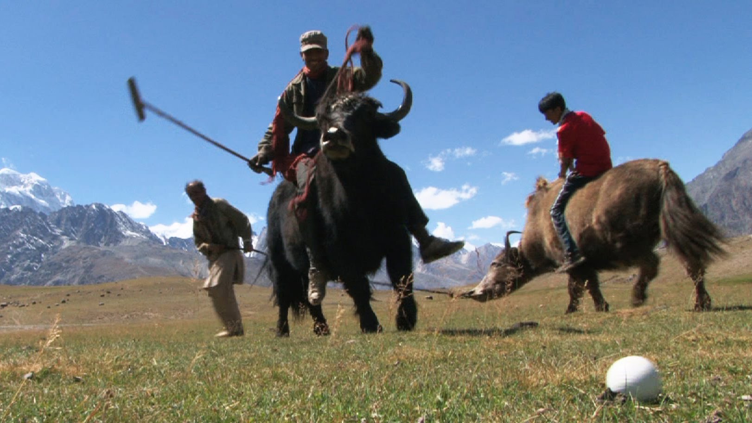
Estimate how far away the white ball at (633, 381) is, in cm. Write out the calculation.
Edge pixels: (605, 380), (661, 380)
Real span ≈ 21.3 cm
Apparent span = 661 - 605 = 56 px
Focal length ≈ 680 px
Depth = focal length * real span / apparent span = 680 * 21.3 / 56 = 258.6 cm
